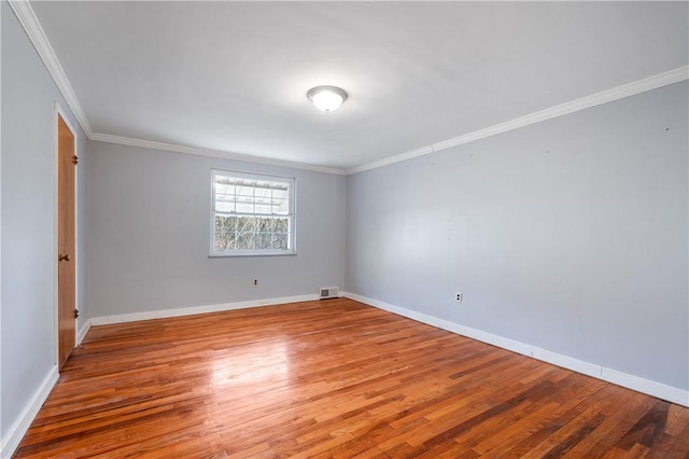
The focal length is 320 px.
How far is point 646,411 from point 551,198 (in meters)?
1.78

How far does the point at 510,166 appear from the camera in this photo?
343cm

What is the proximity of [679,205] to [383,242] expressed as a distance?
3.37 meters

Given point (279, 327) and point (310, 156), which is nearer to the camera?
point (279, 327)

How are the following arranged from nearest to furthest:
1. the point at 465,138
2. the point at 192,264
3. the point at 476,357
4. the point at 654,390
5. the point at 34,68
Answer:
the point at 34,68 → the point at 654,390 → the point at 476,357 → the point at 465,138 → the point at 192,264

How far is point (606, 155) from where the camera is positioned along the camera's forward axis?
2.73m

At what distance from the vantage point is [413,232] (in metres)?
4.60

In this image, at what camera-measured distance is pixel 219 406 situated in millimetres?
2174

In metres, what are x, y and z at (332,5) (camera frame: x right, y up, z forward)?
(-0.07, 1.21, 1.74)

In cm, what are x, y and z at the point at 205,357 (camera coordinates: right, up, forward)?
(-132, -121, 304)

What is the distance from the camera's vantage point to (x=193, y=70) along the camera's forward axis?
2.42 m

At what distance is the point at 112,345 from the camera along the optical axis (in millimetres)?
3312

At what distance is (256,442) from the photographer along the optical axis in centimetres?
180

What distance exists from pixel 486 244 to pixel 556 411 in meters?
1.81

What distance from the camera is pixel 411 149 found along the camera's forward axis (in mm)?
4527

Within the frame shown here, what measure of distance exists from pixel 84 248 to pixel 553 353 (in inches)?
204

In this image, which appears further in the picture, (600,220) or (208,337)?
(208,337)

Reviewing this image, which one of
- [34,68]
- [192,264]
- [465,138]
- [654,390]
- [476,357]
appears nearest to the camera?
[34,68]

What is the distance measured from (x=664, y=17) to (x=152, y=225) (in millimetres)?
5244

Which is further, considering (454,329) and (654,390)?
(454,329)

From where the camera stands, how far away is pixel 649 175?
250 centimetres

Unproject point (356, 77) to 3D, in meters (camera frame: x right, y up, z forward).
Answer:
(0.10, 1.19, 2.50)

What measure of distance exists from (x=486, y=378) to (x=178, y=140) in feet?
14.6
